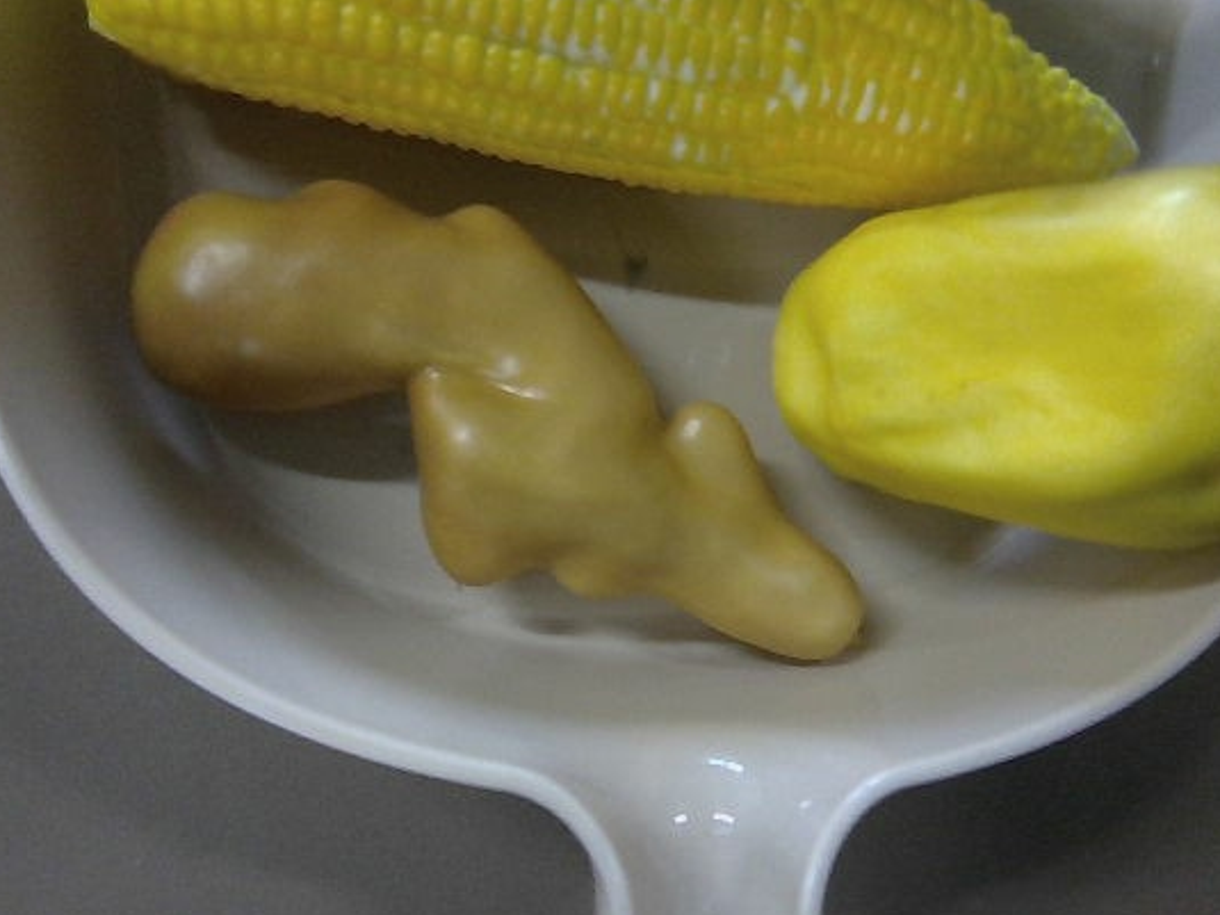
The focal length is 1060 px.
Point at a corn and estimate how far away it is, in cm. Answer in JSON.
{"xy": [774, 62], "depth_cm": 17.0}
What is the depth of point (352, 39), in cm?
16.1
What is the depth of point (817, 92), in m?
0.17
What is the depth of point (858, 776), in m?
0.14
